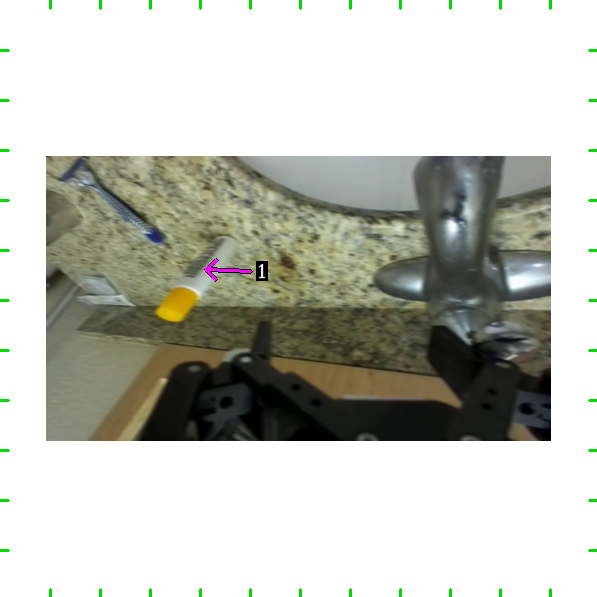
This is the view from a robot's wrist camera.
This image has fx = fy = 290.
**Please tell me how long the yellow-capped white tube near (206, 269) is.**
11.7 cm

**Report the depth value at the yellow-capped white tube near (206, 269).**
29.9 cm

